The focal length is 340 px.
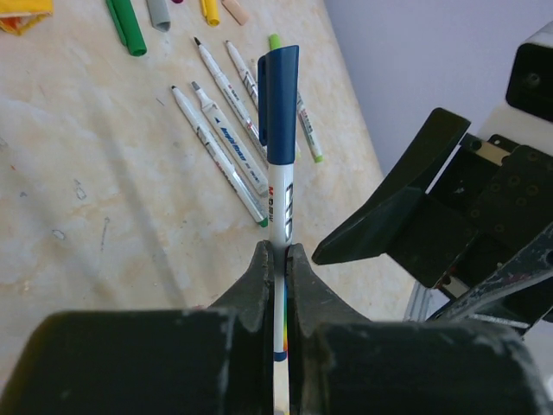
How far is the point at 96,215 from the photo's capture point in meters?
0.175

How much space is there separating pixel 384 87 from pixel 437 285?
0.580m

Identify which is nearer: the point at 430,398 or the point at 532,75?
the point at 430,398

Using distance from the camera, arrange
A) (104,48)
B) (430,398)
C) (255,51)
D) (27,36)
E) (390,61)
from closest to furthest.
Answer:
(430,398), (27,36), (104,48), (255,51), (390,61)

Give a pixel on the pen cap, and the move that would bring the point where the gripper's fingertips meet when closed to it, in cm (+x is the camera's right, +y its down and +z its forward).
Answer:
[278, 104], offset (-0.2, -5.6, -2.9)

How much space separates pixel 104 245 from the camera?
0.574 ft

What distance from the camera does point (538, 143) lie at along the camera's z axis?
7.36 inches

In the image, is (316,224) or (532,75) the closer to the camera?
(532,75)

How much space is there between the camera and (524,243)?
0.176 metres

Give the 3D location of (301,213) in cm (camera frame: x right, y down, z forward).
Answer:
(2.1, 0.6, 35.9)

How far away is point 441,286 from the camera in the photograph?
214mm

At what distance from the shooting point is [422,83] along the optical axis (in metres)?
0.662

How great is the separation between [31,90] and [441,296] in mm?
795

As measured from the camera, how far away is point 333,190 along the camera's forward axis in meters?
0.453

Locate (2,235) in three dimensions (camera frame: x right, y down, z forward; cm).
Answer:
(-11.6, 1.1, 13.9)

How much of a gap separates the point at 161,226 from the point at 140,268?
3.0 centimetres

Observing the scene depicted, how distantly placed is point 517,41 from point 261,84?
26.20 inches

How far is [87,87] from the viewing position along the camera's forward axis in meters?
0.189
